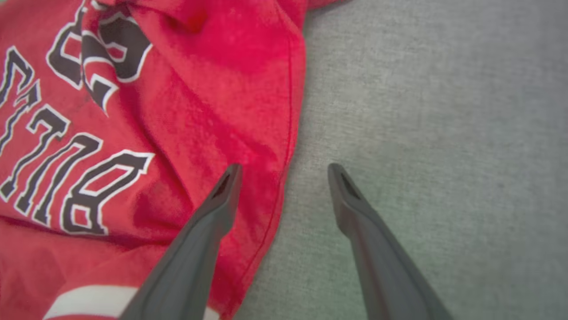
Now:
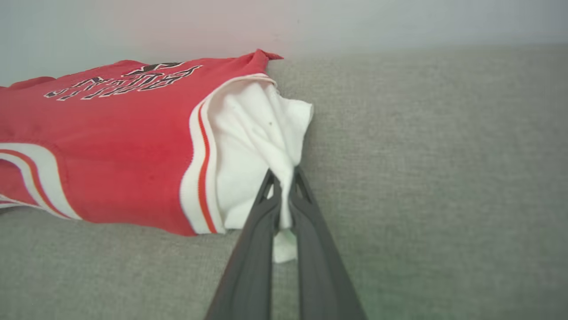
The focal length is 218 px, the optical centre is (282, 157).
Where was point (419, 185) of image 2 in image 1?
out of view
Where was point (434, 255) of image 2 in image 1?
[432, 13]
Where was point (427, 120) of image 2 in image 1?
out of view
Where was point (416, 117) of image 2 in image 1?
out of view
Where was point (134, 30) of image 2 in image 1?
out of view
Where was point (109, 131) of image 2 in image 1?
out of view
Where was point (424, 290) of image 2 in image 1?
[416, 31]
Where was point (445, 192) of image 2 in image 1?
out of view
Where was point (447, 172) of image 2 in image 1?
out of view
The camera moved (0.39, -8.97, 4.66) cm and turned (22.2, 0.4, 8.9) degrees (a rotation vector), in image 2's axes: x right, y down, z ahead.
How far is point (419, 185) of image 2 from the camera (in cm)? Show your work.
Same point in image 1: out of view, so can't triangulate
Estimated depth ~ 11.9 cm
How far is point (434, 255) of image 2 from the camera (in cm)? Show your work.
Same point in image 1: (432, 13)
Lens distortion: too large to triangulate
Estimated depth ~ 10.0 cm
